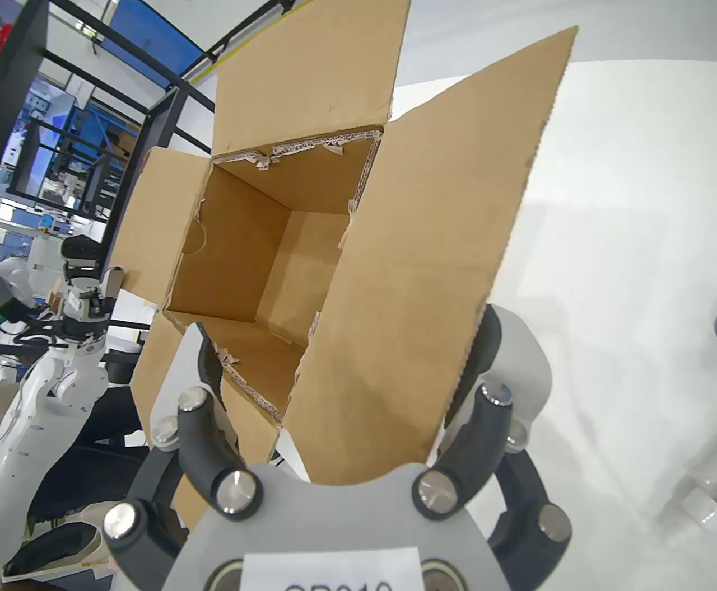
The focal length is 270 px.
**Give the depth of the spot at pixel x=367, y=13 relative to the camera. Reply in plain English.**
Its depth is about 199 millimeters.

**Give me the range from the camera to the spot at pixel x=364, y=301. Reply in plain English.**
Depth: 150 millimeters.

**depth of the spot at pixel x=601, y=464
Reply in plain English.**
Close to 204 millimeters.

